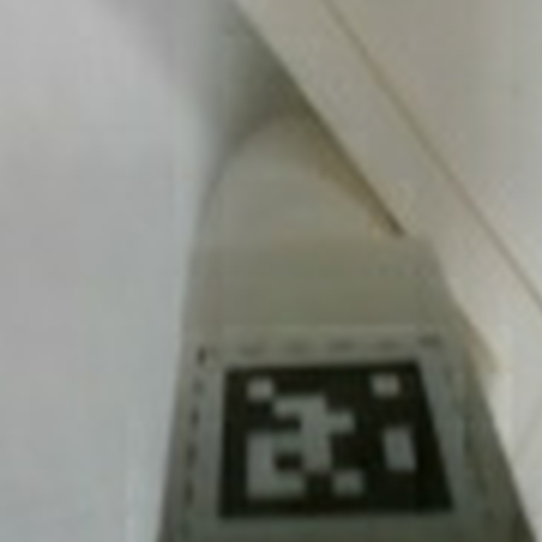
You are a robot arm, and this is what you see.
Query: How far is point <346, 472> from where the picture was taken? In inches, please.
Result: 3.0 inches.
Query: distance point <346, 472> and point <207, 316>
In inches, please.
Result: 1.0 inches.
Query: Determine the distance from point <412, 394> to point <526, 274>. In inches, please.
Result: 1.8 inches.
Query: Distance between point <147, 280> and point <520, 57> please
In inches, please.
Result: 2.4 inches.
